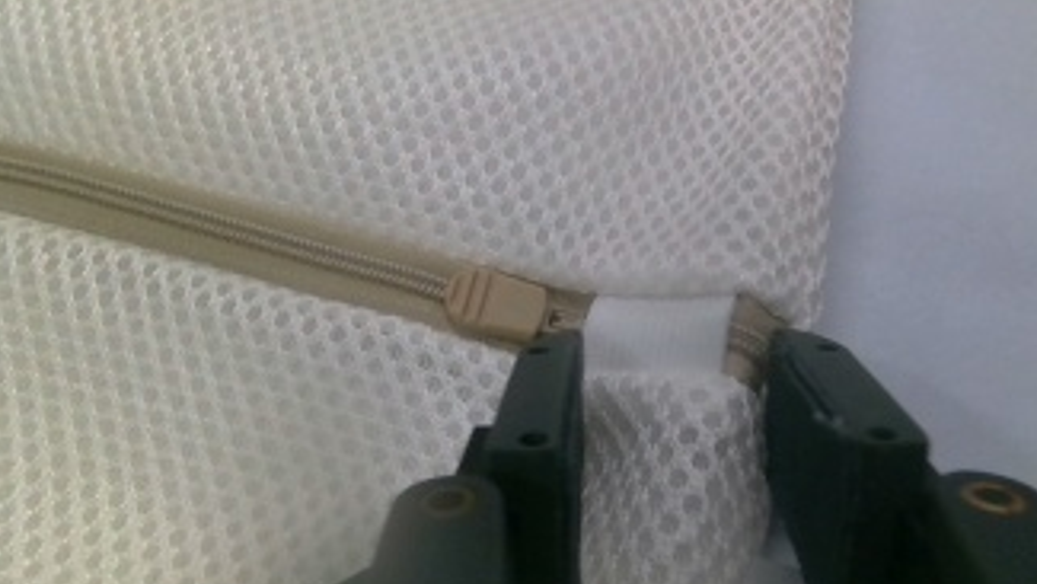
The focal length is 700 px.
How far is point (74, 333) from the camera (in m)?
0.108
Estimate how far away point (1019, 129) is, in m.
0.149
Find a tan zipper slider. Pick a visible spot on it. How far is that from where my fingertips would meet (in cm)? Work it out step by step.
Where the fingertips would meet: at (669, 387), depth ≈ 11.2 cm
Tan zipper slider: at (496, 304), depth ≈ 11.0 cm
Forward = object depth - fingertip depth = 11.0 - 11.2 = -0.2 cm
Right of the fingertips ≈ -2.8 cm
Down from the fingertips ≈ -1.3 cm
Total distance = sqrt(forward^2 + right^2 + down^2) = sqrt((-0.2)^2 + (-2.8)^2 + (-1.3)^2) = 3.1 cm
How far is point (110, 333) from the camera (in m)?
0.107
